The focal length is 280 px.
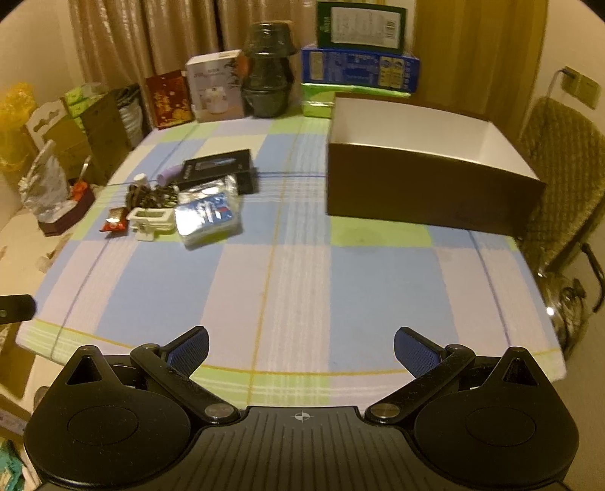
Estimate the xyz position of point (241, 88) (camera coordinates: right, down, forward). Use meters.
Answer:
(-0.148, -0.436, 0.604)

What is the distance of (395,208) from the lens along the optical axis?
0.381 meters

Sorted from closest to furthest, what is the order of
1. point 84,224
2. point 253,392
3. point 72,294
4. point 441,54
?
point 253,392 → point 72,294 → point 84,224 → point 441,54

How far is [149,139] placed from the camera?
2.085ft

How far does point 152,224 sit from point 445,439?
43.5 cm

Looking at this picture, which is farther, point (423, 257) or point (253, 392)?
point (423, 257)

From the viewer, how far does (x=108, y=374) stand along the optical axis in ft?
0.201

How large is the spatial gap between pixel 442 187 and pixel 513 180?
11.2cm

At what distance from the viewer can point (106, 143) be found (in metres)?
1.060

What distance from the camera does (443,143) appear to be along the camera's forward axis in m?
0.509

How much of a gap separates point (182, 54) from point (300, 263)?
5.499 feet

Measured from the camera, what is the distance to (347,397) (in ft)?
0.802

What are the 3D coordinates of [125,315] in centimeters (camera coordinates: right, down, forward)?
(-22.1, 6.7, 30.4)

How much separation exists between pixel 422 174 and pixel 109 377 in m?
0.373

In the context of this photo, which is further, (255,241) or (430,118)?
(430,118)

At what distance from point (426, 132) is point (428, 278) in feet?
1.141

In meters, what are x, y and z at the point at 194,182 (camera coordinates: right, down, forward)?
(-0.172, -0.129, 0.423)

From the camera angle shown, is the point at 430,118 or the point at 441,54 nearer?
the point at 430,118

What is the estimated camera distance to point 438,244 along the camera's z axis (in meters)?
0.369

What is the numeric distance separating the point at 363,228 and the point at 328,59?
442mm

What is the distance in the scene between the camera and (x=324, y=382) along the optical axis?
0.838 feet

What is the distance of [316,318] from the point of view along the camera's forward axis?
0.992 feet

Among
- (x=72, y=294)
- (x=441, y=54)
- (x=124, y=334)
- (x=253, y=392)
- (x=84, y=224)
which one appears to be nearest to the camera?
(x=253, y=392)
